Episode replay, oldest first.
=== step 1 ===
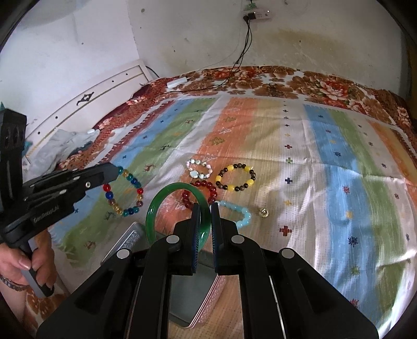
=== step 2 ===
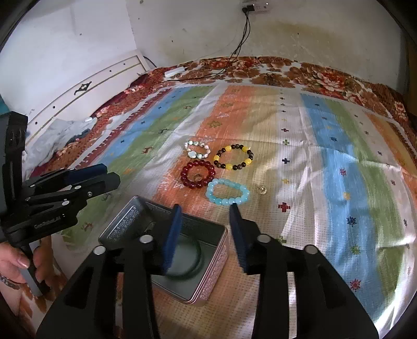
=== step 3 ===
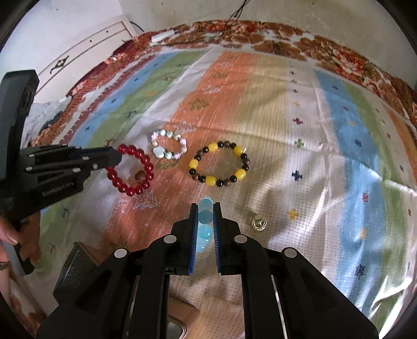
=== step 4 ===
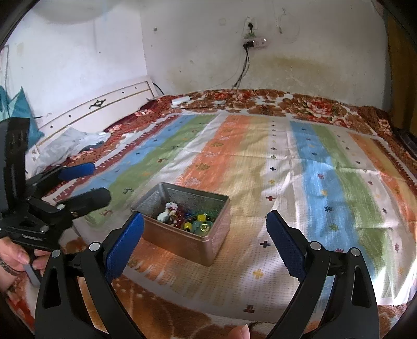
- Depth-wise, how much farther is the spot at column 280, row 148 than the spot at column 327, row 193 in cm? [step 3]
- 4.7 centimetres behind.
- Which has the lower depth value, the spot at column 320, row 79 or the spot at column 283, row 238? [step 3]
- The spot at column 283, row 238 is closer.
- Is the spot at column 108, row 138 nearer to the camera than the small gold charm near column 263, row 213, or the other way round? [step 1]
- Pretty sure it's the small gold charm near column 263, row 213.
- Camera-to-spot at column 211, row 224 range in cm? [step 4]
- The spot at column 211, row 224 sits about 26.5 centimetres away.
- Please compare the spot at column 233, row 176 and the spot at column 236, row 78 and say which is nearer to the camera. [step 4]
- the spot at column 233, row 176
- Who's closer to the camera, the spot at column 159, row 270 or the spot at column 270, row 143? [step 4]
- The spot at column 159, row 270 sits closer.
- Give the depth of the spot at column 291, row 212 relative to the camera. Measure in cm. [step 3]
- Looks like 17.3 centimetres.
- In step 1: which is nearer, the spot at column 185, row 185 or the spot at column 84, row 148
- The spot at column 185, row 185 is nearer the lens.
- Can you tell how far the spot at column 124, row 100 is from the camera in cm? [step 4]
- Its depth is about 105.6 centimetres.
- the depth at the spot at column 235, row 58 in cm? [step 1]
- The depth is 84.7 centimetres.
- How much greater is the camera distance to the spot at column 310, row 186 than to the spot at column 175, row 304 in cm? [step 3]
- Around 6.2 centimetres, I think.
